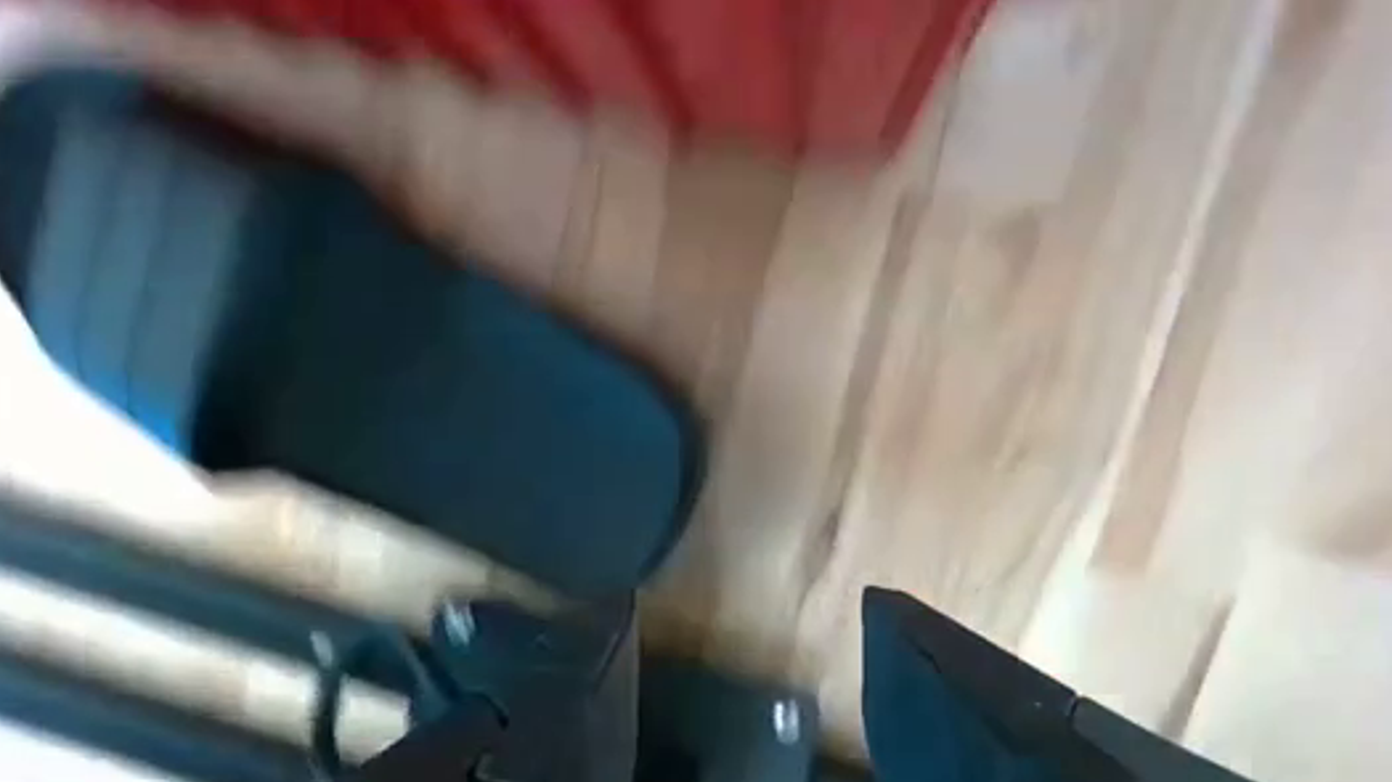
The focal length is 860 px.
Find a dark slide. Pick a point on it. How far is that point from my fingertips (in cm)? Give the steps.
Where the fingertips would meet: at (765, 631), depth ≈ 11.0 cm
Dark slide: at (239, 300), depth ≈ 25.7 cm
Forward = object depth - fingertip depth = 25.7 - 11.0 = 14.7 cm
Right of the fingertips ≈ -14.4 cm
Down from the fingertips ≈ -7.3 cm
Straight-line distance = √(forward² + right² + down²) = √(14.7² + (-14.4)² + (-7.3)²) = 21.8 cm
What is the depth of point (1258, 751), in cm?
25.9
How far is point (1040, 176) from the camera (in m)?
0.248
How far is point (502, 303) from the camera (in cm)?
25.6
